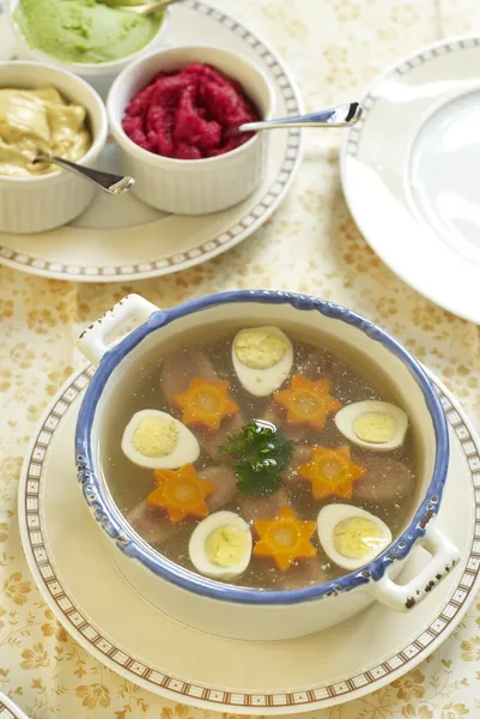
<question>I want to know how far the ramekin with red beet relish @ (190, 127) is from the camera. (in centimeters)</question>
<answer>72.9 centimeters</answer>
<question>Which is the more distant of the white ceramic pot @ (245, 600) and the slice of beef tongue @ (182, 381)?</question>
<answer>The slice of beef tongue</answer>
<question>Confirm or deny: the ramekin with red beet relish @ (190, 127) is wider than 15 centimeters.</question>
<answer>No</answer>
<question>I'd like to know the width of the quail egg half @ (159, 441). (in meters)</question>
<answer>0.024 meters</answer>
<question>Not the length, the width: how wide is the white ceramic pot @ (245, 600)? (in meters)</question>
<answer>0.172 meters</answer>
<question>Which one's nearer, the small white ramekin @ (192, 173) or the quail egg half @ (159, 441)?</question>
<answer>The quail egg half</answer>
